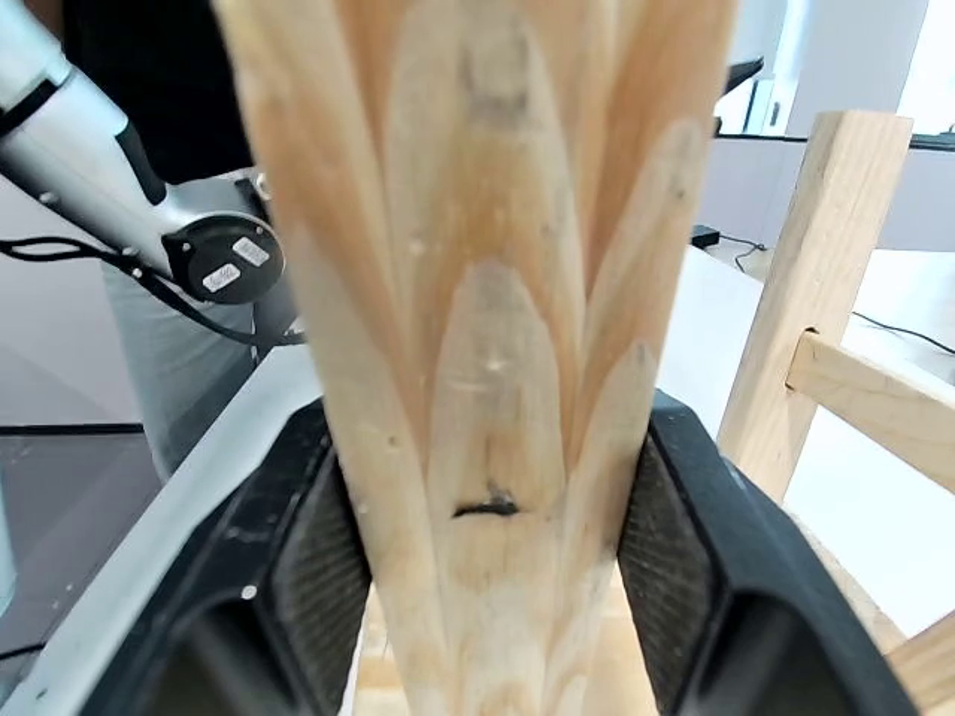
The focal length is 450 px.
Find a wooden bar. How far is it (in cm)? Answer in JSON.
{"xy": [816, 230], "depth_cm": 17.1}
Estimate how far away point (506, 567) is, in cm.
7.1
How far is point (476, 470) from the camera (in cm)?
6.2
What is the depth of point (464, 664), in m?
0.08
